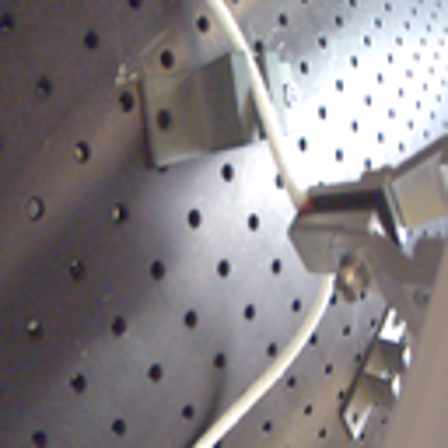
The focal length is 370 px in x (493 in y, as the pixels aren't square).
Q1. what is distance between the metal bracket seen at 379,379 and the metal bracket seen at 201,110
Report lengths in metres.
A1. 0.188

